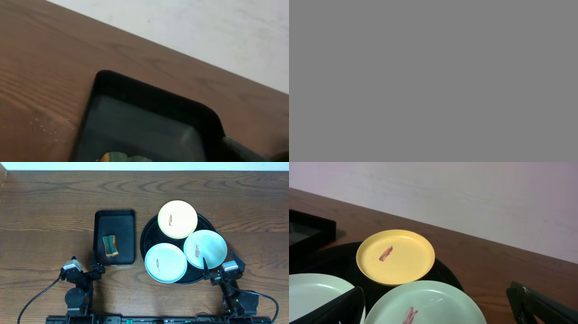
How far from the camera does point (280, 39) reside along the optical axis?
582mm

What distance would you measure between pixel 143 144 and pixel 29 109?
15.2 cm

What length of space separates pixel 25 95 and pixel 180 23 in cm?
36.3

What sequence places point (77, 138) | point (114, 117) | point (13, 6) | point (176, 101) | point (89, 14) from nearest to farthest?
point (77, 138)
point (114, 117)
point (176, 101)
point (13, 6)
point (89, 14)

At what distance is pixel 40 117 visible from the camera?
30.6 centimetres

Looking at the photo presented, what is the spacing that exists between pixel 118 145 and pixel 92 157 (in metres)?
0.04

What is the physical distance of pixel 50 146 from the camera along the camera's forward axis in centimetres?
28.3

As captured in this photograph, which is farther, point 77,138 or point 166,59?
point 166,59

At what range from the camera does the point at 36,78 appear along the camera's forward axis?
35.7cm

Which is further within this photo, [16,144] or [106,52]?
[106,52]

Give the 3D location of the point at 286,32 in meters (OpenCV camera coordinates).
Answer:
(0.287, -0.101, 0.573)

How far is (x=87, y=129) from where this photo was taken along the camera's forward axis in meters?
0.32

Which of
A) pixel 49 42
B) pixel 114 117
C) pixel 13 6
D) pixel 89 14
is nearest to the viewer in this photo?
pixel 114 117

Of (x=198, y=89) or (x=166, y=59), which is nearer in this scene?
(x=198, y=89)

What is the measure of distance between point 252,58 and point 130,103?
34.4cm

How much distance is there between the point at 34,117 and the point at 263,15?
479 mm

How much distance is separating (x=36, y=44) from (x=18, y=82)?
0.11 metres

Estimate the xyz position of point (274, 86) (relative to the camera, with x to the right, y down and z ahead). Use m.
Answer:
(0.295, 0.010, 0.652)

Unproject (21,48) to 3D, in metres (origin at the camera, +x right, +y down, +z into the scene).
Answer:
(-0.200, -0.052, 0.394)

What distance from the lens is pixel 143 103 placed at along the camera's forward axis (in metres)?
0.40

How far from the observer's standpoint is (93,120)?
0.34 m

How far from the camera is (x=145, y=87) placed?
386 millimetres

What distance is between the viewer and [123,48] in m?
0.54
